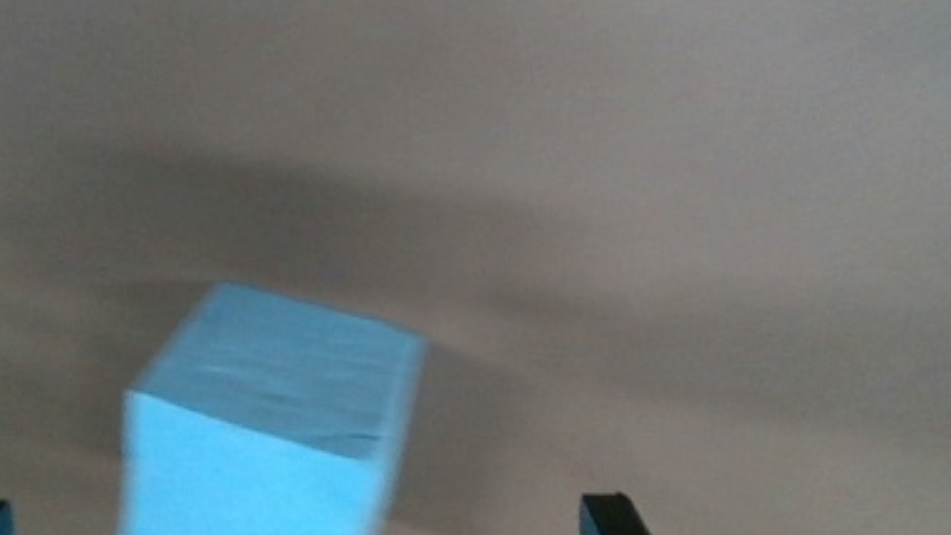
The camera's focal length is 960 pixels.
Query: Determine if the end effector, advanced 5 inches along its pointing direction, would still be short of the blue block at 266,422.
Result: nope
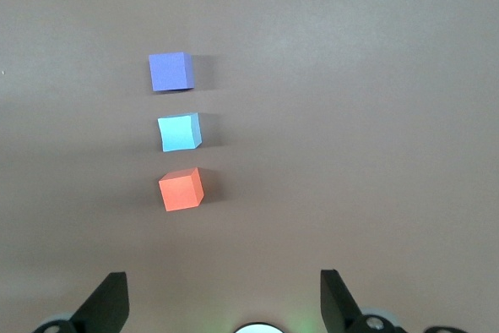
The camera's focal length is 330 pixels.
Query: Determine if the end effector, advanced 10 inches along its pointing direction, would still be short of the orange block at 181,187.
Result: yep
